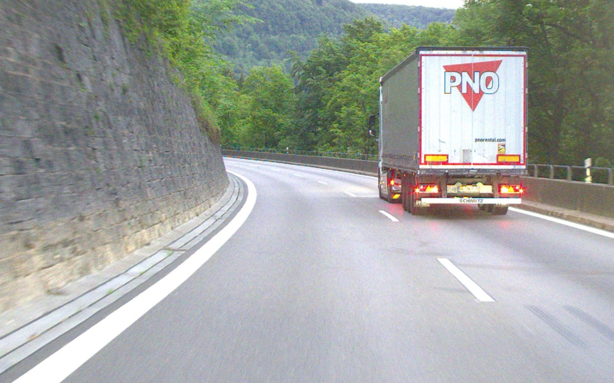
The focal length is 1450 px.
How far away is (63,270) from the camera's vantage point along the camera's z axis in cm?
1540

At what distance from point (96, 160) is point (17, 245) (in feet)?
18.4

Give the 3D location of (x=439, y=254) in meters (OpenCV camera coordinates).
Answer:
(2.02, 0.96, 22.18)

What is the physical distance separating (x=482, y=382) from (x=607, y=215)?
24523mm

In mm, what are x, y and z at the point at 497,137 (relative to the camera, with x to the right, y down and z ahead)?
(4296, -1210, 32557)

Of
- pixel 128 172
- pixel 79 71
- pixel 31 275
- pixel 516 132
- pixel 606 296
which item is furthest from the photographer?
pixel 516 132

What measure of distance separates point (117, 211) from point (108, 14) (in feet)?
16.3

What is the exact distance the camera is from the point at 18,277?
44.1 feet

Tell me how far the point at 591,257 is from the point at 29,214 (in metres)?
9.95

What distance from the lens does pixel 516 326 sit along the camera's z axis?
12.8m

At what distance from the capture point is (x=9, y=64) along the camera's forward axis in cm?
1530

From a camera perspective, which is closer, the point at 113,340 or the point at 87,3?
the point at 113,340

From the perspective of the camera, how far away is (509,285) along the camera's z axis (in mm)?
16925

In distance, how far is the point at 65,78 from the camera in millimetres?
18533

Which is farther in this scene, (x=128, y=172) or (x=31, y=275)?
(x=128, y=172)

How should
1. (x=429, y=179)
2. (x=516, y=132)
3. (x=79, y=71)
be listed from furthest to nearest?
(x=429, y=179), (x=516, y=132), (x=79, y=71)

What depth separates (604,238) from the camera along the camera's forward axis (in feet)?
86.2

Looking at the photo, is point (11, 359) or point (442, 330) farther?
point (442, 330)

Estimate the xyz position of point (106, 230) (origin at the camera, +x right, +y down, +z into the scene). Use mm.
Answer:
(-2549, 496, 18573)

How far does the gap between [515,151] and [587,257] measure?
36.7 feet

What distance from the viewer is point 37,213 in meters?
14.9

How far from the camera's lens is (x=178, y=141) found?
101ft

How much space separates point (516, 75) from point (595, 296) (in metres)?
17.3
